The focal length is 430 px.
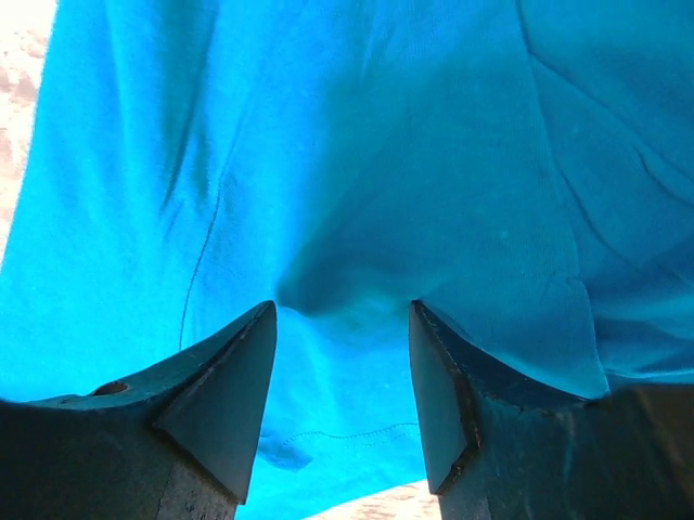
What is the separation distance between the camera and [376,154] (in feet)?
0.399

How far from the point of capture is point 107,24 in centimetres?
11.0

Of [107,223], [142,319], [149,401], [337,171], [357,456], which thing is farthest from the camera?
[357,456]

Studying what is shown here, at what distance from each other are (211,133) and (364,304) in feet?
0.241

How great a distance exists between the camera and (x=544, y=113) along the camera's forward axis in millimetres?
108

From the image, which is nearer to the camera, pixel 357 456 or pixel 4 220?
pixel 4 220

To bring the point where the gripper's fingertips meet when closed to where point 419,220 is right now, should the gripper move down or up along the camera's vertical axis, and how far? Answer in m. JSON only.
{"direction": "up", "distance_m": 0.030}

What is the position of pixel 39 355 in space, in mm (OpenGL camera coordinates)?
(-141, -44, -187)

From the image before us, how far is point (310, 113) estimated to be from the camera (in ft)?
0.385

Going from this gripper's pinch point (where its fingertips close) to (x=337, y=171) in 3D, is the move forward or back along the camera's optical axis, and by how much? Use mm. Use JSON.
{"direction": "back", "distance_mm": 24}

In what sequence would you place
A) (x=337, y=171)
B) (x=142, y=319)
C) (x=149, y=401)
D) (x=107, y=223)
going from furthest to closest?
(x=142, y=319), (x=107, y=223), (x=337, y=171), (x=149, y=401)

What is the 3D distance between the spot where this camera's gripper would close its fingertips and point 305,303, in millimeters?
13

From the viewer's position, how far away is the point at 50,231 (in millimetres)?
152

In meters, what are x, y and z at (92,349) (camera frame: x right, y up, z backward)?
(-0.114, -0.040, -0.183)

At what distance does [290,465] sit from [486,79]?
193mm

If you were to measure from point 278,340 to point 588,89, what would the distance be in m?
0.131

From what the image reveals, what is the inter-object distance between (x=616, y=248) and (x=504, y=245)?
32mm

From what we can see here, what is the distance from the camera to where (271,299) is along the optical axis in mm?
153

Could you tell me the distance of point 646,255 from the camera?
123 millimetres

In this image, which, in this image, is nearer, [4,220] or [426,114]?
[426,114]

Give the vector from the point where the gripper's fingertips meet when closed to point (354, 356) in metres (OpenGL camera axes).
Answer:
(0.005, -0.020, -0.014)

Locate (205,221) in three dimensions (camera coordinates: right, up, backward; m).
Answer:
(-0.050, 0.012, -0.142)

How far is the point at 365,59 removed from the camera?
108mm

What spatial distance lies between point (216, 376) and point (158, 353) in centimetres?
10.9

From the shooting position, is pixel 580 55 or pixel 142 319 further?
pixel 142 319

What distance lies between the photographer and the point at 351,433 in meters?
0.192

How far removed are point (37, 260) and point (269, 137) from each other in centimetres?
10.9
